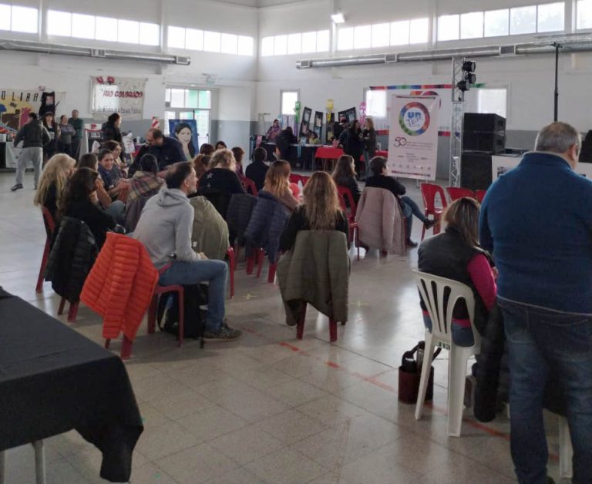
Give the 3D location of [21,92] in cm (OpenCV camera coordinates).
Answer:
(-654, -355, 1603)

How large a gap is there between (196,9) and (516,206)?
1839cm

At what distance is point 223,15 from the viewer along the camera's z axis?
19.9 metres

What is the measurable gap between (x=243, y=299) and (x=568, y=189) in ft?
11.5

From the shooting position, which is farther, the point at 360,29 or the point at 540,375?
the point at 360,29

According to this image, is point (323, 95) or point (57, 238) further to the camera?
point (323, 95)

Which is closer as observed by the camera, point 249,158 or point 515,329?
point 515,329

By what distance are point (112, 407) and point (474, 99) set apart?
586 inches

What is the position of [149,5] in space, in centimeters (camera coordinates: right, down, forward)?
(-397, -643, 1833)

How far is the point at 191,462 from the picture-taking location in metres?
2.85

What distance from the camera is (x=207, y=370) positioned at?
12.9 feet

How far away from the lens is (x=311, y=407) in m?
3.44

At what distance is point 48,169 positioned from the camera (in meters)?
5.21

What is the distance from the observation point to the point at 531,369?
244cm

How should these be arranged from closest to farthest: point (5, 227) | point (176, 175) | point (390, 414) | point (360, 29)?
point (390, 414) < point (176, 175) < point (5, 227) < point (360, 29)

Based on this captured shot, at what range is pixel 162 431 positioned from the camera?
3129mm

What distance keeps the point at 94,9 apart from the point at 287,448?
1675cm

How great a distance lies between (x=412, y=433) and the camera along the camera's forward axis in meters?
3.17

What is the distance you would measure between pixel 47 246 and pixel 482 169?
7322 millimetres

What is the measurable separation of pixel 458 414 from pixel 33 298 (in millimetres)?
3524

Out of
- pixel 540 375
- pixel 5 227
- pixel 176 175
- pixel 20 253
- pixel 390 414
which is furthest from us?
pixel 5 227

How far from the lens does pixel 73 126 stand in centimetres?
1596

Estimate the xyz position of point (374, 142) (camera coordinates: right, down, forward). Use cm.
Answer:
(183, -232, 1576)
